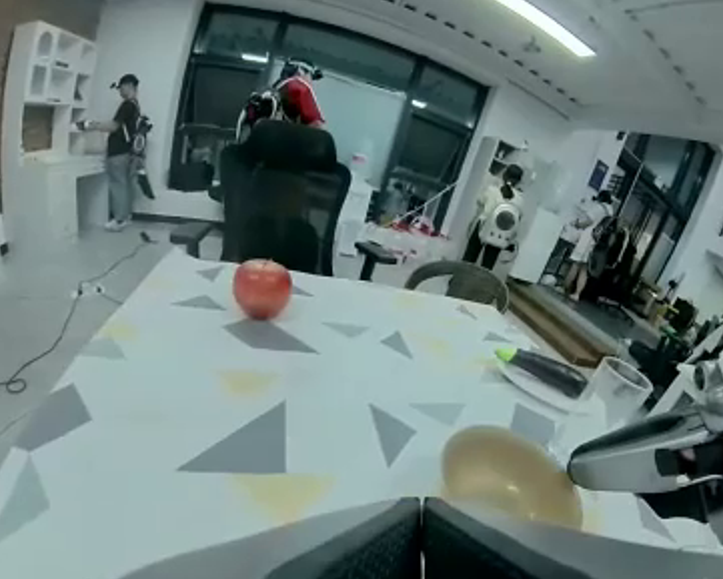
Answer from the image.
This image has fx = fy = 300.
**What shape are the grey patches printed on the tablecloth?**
Mostly triangles

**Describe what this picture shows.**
A table with a patterned cloth holds an apple, a bowl, a clear cup and a plate with an eggplant-like item, with an office chair and several people in the room behind it.

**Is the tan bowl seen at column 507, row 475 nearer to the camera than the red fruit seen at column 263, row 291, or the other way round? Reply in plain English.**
The tan bowl is in front.

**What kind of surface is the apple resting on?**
A table with a white patterned cover

